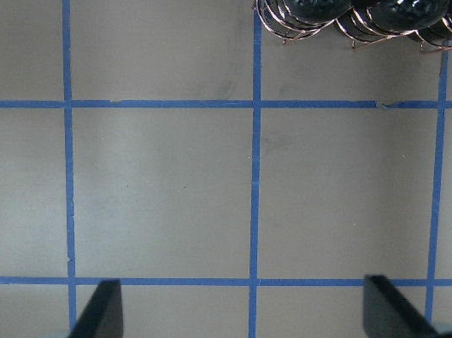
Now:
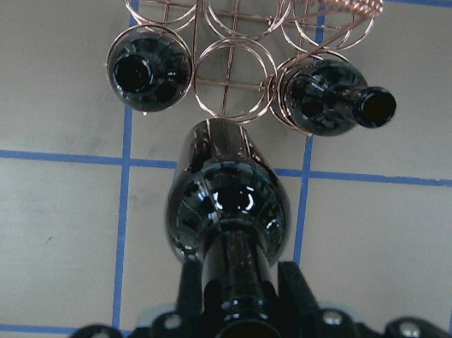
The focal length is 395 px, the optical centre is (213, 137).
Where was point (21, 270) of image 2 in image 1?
[158, 221]
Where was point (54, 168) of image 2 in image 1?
[186, 115]
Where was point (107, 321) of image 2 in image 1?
[244, 269]
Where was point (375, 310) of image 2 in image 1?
out of view
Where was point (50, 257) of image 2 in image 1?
[186, 206]
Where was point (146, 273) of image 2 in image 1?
[282, 218]
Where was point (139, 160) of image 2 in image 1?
[270, 102]
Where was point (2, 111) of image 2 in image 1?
[134, 61]
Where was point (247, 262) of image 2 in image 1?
moved
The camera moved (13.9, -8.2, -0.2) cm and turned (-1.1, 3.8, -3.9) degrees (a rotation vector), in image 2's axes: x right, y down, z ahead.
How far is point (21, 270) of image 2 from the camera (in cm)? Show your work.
Match in image 1: (158, 221)
Lens distortion: small
Corrected for the turn = (158, 221) rotated by (1.1, -3.8, 3.9) degrees = (126, 209)
Disparity in x = 126 − 21 = 105 px
Pixels from centre = 126 − 213 = -87 px
Depth = (focal length × move right − pixels from centre × move ahead) / disparity = (395 × 13.9 − (-87) × (-0.2)) / 105 = (5490.5 − 17.4) / 105 = 5473.1 / 105 = 52.1 cm
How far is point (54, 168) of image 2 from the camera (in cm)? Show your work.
Match in image 1: (186, 115)
Lens distortion: small
Corrected for the turn = (186, 115) rotated by (1.1, -3.8, 3.9) degrees = (161, 105)
Disparity in x = 161 − 54 = 107 px
Pixels from centre = 161 − 213 = -52 px
Depth = (focal length × move right − pixels from centre × move ahead) / disparity = (395 × 13.9 − (-52) × (-0.2)) / 107 = (5490.5 − 10.4) / 107 = 5480.1 / 107 = 51.2 cm
